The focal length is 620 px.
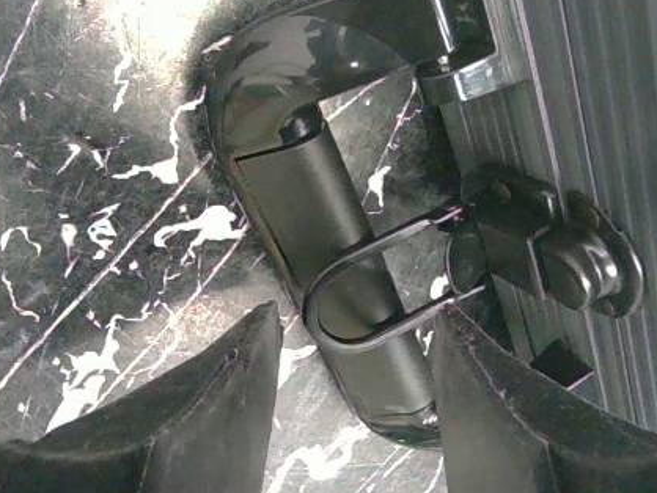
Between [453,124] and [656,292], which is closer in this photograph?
[656,292]

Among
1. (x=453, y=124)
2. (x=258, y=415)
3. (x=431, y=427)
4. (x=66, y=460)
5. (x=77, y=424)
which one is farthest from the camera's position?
(x=431, y=427)

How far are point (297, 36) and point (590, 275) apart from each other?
3.04 inches

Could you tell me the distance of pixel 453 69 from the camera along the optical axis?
0.12 m

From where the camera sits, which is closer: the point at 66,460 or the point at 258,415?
the point at 66,460

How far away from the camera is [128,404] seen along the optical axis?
8.8 cm

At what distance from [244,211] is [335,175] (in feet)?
0.09

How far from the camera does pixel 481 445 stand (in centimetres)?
8.8

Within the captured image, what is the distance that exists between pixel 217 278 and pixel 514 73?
0.09m

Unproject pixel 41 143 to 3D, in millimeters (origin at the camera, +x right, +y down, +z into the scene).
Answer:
(-61, -22, 135)

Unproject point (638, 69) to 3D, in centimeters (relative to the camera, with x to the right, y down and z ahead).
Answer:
(5.1, -2.9, 9.8)

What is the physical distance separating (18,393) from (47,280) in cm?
3.0

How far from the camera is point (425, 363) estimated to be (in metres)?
0.17

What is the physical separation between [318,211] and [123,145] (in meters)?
0.05

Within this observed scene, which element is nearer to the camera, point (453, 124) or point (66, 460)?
point (66, 460)

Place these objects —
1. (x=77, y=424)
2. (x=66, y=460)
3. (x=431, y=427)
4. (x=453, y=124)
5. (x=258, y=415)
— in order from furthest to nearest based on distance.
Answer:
(x=431, y=427) → (x=453, y=124) → (x=258, y=415) → (x=77, y=424) → (x=66, y=460)

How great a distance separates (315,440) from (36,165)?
115 mm

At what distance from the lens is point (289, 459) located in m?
0.19

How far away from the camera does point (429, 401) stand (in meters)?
0.18

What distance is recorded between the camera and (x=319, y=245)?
0.15m

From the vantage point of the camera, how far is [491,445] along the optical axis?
0.08 m

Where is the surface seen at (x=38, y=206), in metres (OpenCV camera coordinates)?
(-0.064, -0.009, 0.139)

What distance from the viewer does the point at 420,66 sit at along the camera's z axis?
0.12m
